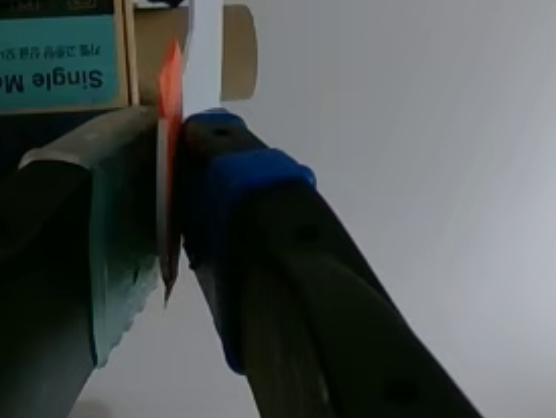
depth of the spot at (536, 114)
(Unit: feet) Answer: 4.3
Please give distance of the spot at (554, 80) from the spot at (498, 356). (Unit: feet) Answer: 3.2
Estimate the camera's range to the spot at (536, 143). (Unit: feet) Answer: 4.5
The spot at (398, 175) farther than the spot at (96, 98) by? (Unit: feet) Answer: 2.8
Camera distance of the spot at (554, 80)? (Unit: feet) Answer: 4.1
Give an estimate of the distance between the spot at (536, 114) and the spot at (404, 106). (Unit: feet) Answer: 0.7
